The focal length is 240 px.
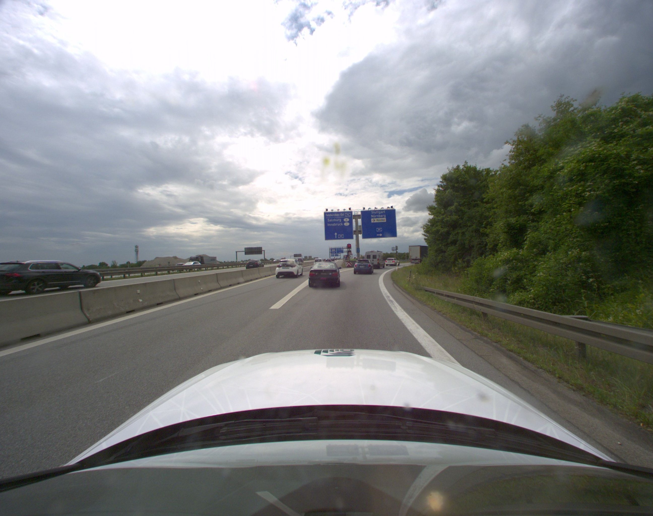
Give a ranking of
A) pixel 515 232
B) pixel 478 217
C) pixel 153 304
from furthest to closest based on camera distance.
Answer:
pixel 478 217
pixel 515 232
pixel 153 304

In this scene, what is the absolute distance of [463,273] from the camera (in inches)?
531

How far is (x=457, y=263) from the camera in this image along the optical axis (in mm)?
16852

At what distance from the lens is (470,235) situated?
1658cm

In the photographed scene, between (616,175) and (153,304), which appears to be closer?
(616,175)

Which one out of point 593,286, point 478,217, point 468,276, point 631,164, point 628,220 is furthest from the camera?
point 478,217

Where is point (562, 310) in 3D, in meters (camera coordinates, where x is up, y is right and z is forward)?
(-1.44, 6.24, 6.59)

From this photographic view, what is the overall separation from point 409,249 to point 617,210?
49.2 m

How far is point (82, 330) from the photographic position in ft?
17.8

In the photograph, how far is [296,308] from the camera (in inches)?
296

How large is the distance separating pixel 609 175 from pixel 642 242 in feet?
6.53

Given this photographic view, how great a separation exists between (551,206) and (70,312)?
12906mm

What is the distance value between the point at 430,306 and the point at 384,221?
4292cm

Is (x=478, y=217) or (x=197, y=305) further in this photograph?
(x=478, y=217)

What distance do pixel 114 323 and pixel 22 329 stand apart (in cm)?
142

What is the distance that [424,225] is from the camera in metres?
21.4

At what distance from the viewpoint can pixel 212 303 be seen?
8713 mm

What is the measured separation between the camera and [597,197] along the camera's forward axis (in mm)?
6246

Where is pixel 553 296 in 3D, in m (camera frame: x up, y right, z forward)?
(-1.10, 6.11, 6.73)

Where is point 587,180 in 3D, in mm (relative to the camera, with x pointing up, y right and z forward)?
(1926, 6558, 6248)

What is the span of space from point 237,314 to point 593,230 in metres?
10.2

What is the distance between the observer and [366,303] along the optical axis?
808cm

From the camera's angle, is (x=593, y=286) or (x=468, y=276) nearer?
(x=593, y=286)
